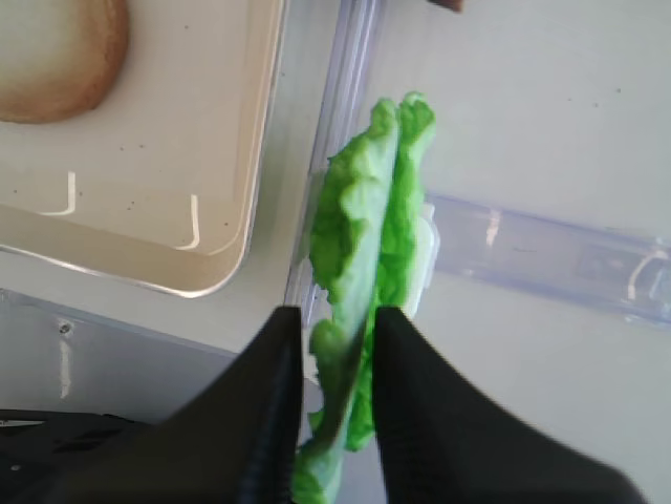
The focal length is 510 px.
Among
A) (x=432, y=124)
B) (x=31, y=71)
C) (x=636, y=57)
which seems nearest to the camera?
(x=432, y=124)

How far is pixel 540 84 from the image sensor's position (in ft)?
0.662

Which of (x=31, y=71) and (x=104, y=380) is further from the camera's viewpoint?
(x=104, y=380)

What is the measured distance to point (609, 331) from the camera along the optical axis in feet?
0.743

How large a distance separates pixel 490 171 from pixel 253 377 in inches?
6.23

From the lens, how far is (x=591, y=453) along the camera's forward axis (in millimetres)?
245

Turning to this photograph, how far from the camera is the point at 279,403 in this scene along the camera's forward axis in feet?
0.278

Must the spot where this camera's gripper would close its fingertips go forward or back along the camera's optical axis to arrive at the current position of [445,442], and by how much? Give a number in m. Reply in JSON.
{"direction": "back", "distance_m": 0.057}

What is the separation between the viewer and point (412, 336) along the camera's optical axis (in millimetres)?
101

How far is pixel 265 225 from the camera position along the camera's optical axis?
23.6 centimetres

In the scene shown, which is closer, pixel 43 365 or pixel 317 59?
pixel 317 59

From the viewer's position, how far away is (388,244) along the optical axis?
0.128 meters

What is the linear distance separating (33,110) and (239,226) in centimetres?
9.9

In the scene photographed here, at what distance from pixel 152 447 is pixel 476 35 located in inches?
7.39

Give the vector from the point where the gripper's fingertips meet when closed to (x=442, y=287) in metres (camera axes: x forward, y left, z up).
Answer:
(0.109, -0.048, 0.002)

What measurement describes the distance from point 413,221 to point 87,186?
17.8cm

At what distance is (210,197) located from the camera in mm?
235

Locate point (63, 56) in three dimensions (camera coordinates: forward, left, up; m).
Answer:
(0.210, 0.112, 0.073)

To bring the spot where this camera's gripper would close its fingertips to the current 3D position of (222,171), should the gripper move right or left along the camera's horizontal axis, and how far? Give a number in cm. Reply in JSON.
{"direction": "left", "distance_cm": 5.2}

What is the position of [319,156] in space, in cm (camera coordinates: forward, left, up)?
(22.3, 0.8, 3.4)

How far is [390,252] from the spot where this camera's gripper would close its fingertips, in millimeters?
25

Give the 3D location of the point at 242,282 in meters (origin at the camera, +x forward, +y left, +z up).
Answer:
(0.247, 0.046, -0.023)

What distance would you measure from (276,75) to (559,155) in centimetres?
11.8

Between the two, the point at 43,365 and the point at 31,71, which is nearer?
the point at 31,71

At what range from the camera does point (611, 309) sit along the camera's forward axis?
223 millimetres

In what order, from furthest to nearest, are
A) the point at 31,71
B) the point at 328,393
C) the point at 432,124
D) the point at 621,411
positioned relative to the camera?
the point at 621,411 → the point at 31,71 → the point at 432,124 → the point at 328,393
